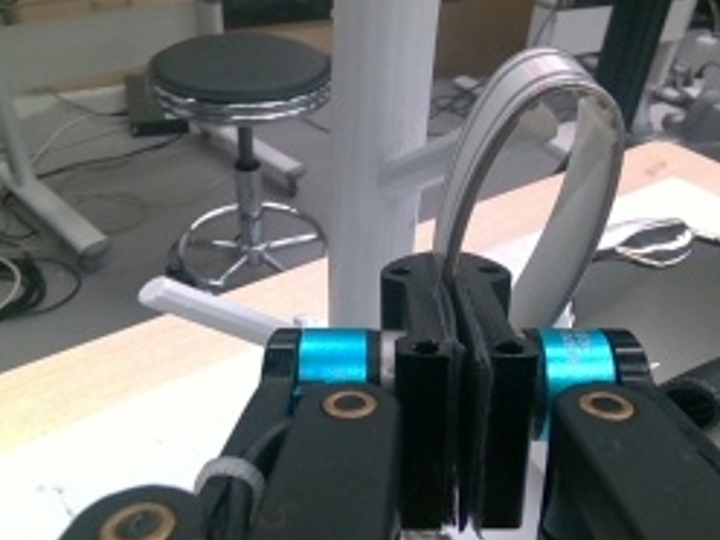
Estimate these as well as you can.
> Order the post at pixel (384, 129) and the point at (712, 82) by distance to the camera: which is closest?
The post at pixel (384, 129) is nearer.
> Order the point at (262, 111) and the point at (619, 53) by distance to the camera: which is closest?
The point at (262, 111) is nearer.
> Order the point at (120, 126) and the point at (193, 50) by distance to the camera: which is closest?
The point at (193, 50) is nearer.
